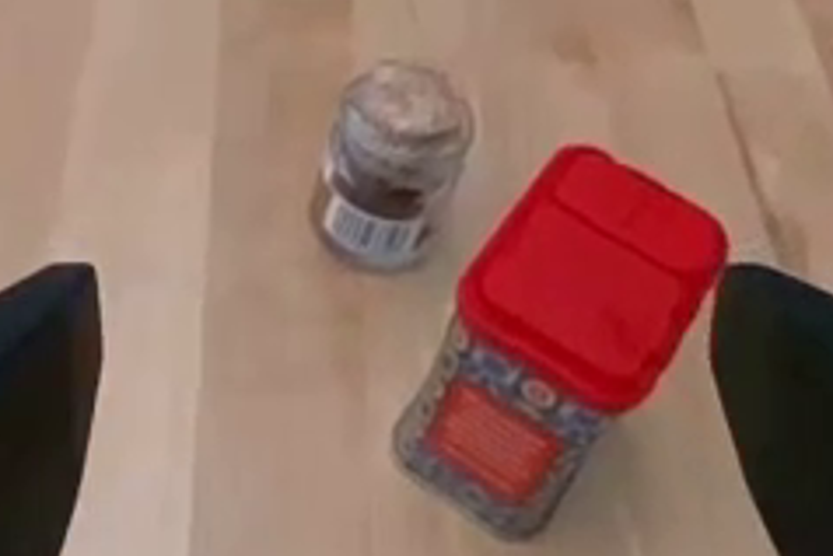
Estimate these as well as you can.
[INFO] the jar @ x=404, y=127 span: 2.5 in
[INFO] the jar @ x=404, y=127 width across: 1.5 in
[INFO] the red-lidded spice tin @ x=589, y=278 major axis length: 3.8 in
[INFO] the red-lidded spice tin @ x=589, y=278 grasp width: 1.8 in
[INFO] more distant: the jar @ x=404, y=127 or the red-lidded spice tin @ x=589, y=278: the jar
